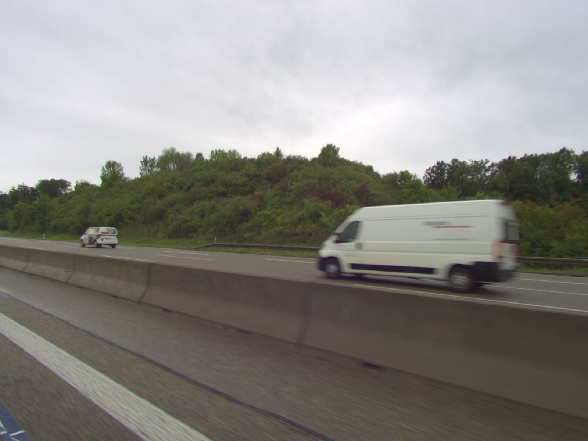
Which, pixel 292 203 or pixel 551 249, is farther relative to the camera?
pixel 292 203

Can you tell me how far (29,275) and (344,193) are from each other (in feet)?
102

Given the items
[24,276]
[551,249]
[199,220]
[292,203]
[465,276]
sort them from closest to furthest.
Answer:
[551,249]
[465,276]
[24,276]
[292,203]
[199,220]

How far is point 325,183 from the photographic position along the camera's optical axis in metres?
40.8

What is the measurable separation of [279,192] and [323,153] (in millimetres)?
9793

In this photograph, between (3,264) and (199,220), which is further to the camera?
(199,220)

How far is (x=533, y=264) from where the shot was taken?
8.96m

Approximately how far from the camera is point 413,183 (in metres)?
40.5

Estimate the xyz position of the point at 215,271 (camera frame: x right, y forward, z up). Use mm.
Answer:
(-2979, 13688, -1858)

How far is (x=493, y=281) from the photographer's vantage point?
950 cm

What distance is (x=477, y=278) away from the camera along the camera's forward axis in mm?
9710

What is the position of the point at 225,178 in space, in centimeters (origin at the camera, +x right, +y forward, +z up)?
(-963, 5097, 571)

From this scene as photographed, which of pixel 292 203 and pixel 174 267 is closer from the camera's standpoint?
pixel 174 267

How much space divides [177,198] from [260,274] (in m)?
43.0

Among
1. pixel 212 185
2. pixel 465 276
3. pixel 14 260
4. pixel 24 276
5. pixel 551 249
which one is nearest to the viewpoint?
pixel 551 249

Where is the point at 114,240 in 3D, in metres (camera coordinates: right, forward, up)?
(-15.85, 31.57, -1.73)

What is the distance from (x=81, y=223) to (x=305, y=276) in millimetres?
62492

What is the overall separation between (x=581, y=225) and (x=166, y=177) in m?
65.9

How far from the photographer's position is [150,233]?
164ft

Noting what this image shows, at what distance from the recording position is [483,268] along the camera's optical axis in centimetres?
961

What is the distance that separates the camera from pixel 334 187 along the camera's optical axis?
39.5 metres

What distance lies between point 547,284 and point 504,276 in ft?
2.87

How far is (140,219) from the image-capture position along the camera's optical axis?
2112 inches
